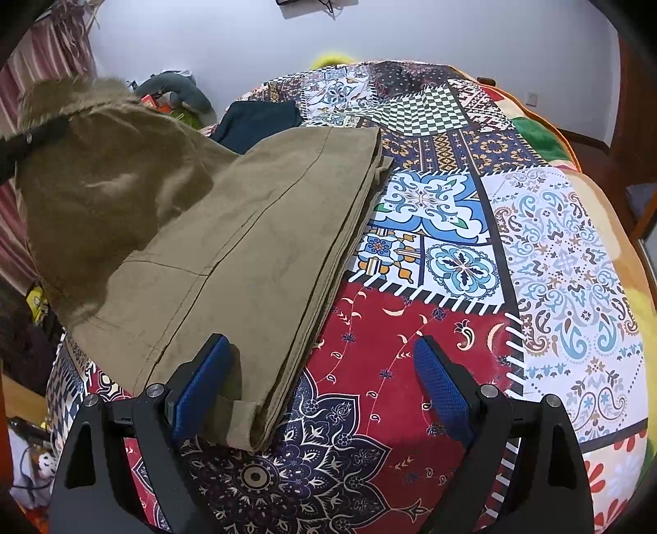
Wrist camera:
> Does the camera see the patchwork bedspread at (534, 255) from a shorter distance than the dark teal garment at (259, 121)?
yes
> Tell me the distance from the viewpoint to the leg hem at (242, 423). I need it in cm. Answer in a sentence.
Measured from the camera, the leg hem at (242, 423) is 9 cm away.
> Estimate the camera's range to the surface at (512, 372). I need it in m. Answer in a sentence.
The camera sees the surface at (512, 372) at a depth of 0.11 m.
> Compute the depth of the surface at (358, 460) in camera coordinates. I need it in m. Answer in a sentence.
The surface at (358, 460) sits 0.09 m from the camera.
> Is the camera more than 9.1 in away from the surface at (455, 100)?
yes
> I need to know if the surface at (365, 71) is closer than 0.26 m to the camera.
no
